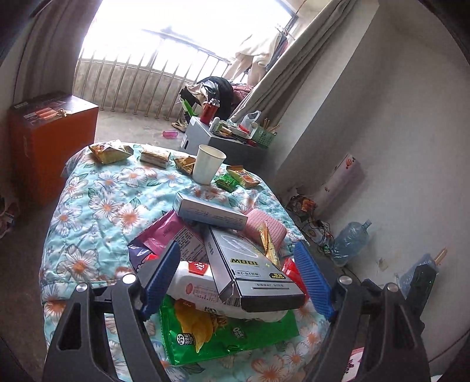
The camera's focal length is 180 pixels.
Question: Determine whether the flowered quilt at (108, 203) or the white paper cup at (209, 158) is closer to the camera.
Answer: The flowered quilt.

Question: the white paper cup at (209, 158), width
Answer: Approx. 5.8 centimeters.

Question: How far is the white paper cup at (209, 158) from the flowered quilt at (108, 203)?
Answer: Approx. 24.1 centimeters.

